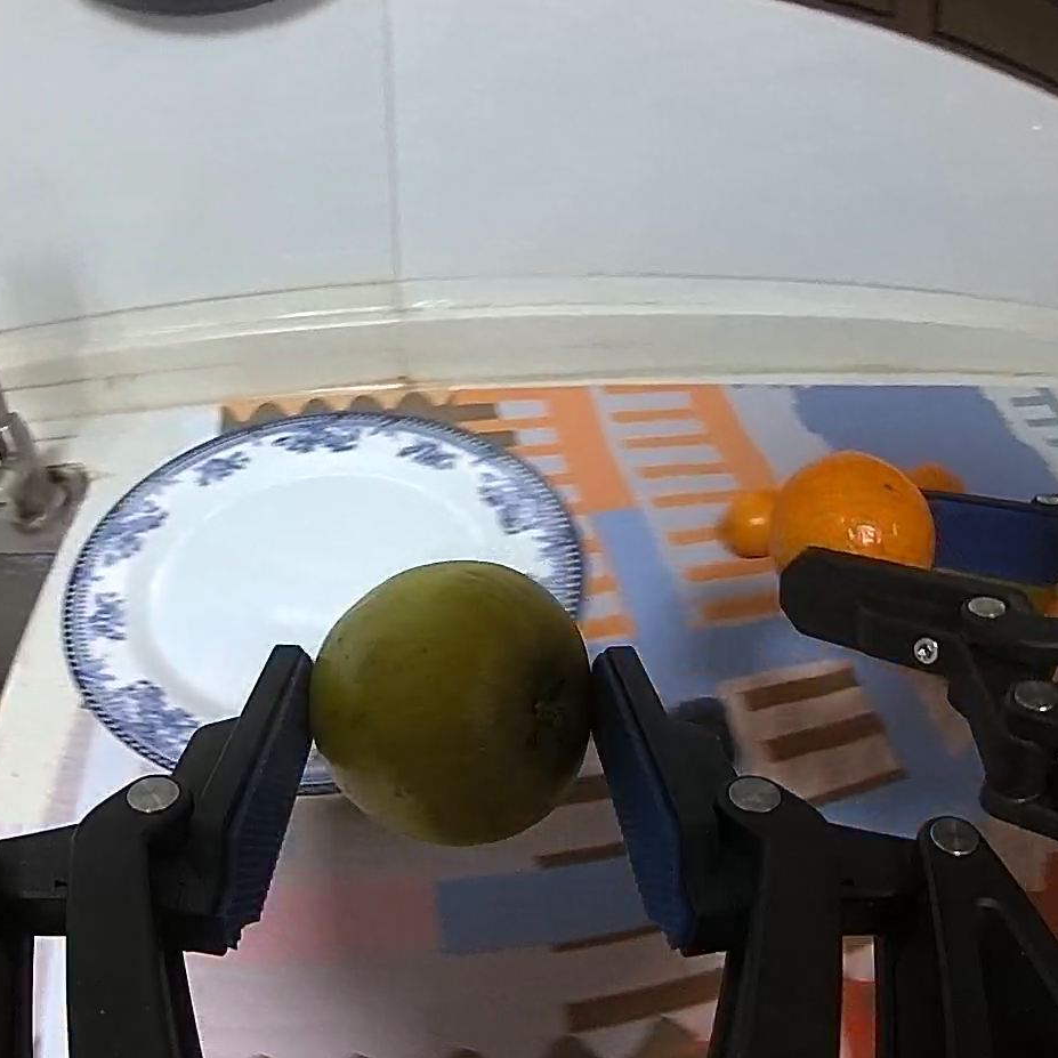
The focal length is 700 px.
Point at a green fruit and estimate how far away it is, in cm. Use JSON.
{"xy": [453, 700], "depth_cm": 9.5}
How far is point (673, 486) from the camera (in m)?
0.339
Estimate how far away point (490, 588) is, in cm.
10.9
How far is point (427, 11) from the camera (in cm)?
30.4
